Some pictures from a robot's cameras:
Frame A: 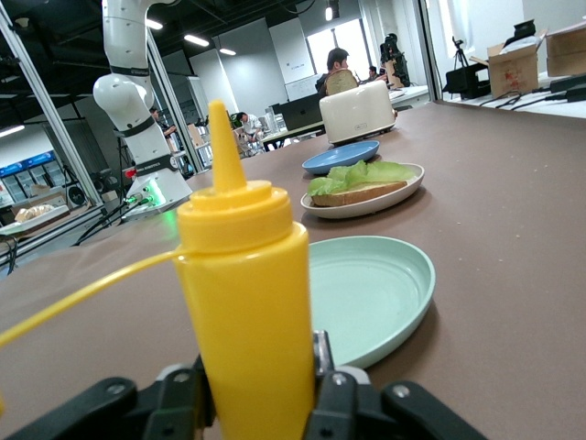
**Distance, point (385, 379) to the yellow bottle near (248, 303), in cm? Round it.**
16 centimetres

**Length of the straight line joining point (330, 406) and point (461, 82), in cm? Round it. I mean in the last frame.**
153 centimetres

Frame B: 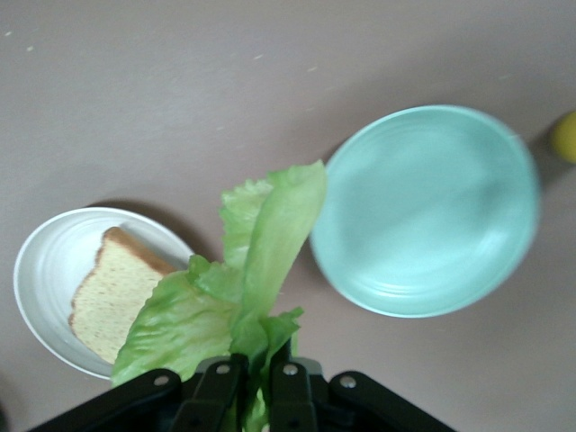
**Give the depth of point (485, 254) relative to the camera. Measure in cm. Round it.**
33 centimetres

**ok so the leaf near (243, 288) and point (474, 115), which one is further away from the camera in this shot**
point (474, 115)

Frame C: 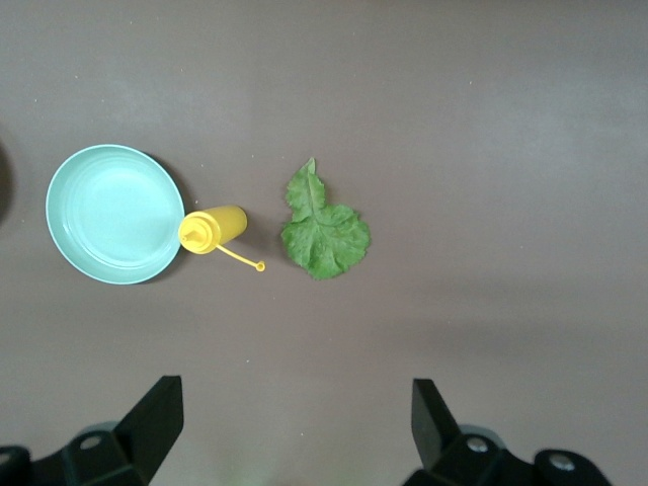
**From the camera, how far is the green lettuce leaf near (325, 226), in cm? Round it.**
56 centimetres

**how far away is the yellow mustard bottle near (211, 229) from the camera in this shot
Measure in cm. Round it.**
43 centimetres

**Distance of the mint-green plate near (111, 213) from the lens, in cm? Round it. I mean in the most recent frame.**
57 centimetres

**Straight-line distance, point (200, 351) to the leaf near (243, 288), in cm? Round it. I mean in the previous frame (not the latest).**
4 centimetres

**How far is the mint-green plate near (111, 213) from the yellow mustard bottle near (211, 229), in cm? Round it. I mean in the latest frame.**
24 centimetres

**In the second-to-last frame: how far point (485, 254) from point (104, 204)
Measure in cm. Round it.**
37 centimetres

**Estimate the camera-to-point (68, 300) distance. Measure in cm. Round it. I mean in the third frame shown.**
60 centimetres

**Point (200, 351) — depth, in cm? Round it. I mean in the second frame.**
15 centimetres

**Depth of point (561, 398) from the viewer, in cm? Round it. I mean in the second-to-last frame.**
40 centimetres

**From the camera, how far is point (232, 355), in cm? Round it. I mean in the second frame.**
13 centimetres

